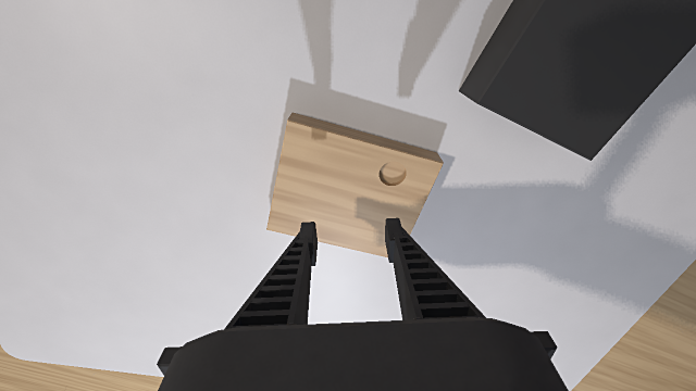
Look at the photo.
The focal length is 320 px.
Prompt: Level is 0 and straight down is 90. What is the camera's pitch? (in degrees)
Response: 61

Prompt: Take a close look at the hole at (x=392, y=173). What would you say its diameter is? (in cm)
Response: 1.5

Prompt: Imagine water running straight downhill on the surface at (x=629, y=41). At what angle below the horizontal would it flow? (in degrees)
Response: 0

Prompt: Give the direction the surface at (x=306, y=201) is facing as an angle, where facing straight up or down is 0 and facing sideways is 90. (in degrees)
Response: 0

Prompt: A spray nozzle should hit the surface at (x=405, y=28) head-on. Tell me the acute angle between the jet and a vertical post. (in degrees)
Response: 0

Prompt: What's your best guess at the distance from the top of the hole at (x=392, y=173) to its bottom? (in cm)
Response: 0.3

